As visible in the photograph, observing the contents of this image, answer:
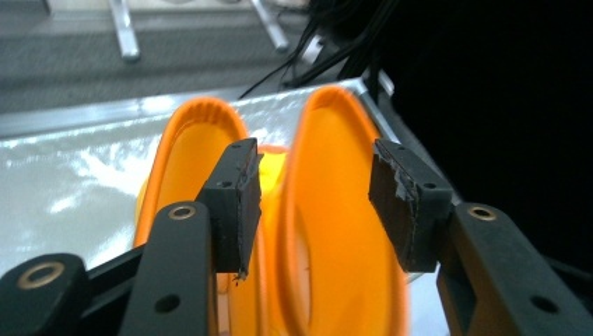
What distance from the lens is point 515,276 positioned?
56 mm

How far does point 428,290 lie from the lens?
553mm

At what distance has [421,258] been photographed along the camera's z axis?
0.09 meters

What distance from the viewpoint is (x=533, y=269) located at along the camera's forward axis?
0.189 feet

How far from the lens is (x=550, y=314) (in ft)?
0.16

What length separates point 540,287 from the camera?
0.176 feet

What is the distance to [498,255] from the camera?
0.200ft

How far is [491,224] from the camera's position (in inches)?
2.76

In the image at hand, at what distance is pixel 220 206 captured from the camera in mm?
80
